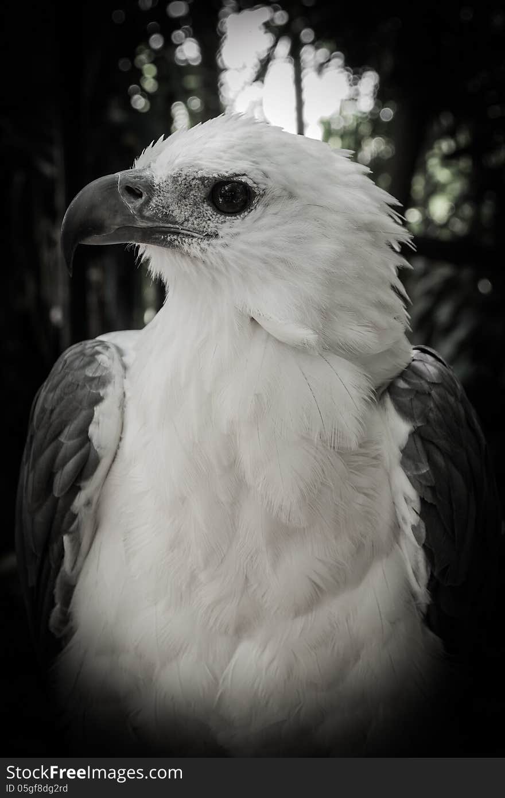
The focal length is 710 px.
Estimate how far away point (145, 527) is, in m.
0.340
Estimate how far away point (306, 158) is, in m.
0.308
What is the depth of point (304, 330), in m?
0.300
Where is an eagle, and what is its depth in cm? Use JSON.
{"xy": [255, 468], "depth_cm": 31.4}
